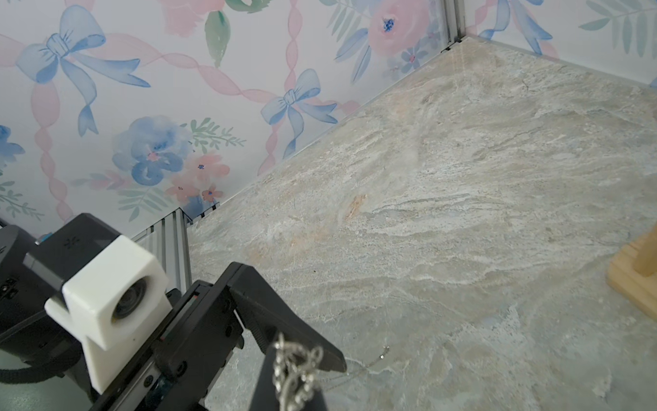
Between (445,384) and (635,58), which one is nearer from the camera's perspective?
(445,384)

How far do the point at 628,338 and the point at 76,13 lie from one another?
2.490ft

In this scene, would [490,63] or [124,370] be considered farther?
[490,63]

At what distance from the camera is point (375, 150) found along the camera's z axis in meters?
0.60

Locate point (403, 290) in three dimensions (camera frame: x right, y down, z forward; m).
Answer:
(0.090, 0.098, 0.430)

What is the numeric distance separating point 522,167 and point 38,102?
754 mm

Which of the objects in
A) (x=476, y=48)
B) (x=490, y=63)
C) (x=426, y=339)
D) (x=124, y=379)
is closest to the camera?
(x=124, y=379)

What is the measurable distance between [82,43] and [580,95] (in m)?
0.76

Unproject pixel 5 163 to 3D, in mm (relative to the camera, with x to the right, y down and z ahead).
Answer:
(-578, -69, 513)

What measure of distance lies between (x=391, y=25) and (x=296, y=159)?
0.34m

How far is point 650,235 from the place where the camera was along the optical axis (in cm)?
31.4

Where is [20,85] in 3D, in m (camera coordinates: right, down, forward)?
(-0.494, -0.179, 0.453)

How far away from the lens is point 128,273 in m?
0.13

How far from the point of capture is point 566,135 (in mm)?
479

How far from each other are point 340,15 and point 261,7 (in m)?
0.16

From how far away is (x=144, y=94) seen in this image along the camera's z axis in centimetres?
54.3

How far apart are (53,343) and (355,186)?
1.447ft

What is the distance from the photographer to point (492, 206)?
455 mm

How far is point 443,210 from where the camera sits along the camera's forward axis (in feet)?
1.56

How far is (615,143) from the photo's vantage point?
17.65 inches

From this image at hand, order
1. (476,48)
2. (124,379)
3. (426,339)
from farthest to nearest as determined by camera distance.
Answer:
(476,48) > (426,339) > (124,379)

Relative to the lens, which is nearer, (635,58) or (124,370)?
(124,370)

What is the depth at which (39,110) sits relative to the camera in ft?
1.60
